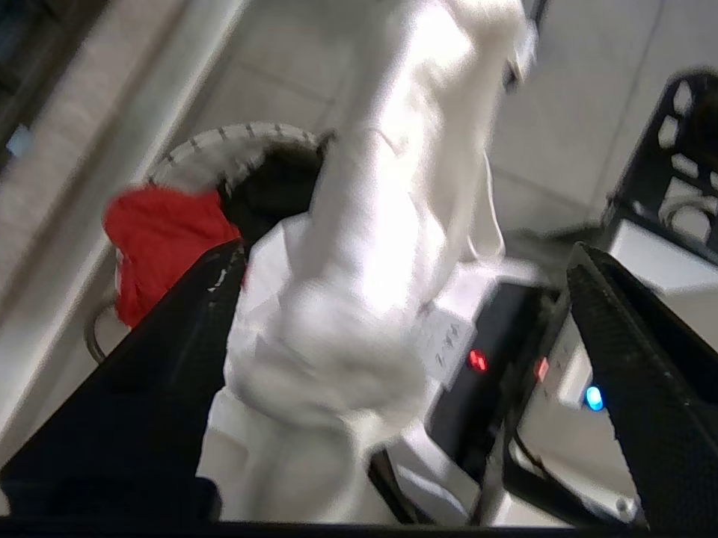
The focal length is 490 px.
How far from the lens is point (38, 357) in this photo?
0.863m

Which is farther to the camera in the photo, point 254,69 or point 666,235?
point 254,69

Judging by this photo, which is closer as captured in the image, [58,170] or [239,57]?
[58,170]

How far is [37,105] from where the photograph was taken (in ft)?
2.396

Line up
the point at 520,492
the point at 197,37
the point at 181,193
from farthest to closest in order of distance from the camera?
the point at 197,37
the point at 181,193
the point at 520,492

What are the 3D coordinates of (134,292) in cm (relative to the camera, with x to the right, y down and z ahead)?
(-29.0, 3.1, 63.2)

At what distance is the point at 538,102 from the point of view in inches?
41.90

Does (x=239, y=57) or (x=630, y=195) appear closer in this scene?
(x=630, y=195)

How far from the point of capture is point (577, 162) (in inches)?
40.91

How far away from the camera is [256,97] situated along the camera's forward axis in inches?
41.83

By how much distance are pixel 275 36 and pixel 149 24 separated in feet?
1.192

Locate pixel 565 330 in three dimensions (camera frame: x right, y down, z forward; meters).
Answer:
(0.221, 0.066, 0.515)

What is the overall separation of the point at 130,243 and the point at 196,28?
0.529 metres

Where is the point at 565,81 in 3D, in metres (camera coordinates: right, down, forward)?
(0.457, -0.416, 1.075)

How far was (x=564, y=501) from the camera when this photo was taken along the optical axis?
47.5 centimetres

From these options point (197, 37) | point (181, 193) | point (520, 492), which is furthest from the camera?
point (197, 37)

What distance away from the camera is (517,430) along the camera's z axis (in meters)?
0.498

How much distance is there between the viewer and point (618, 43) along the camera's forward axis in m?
1.095

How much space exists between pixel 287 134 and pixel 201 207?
0.510ft

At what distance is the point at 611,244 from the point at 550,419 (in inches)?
7.99

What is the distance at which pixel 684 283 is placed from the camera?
512 mm

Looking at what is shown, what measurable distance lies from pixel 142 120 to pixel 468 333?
2.256 ft

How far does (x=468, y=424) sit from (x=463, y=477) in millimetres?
73
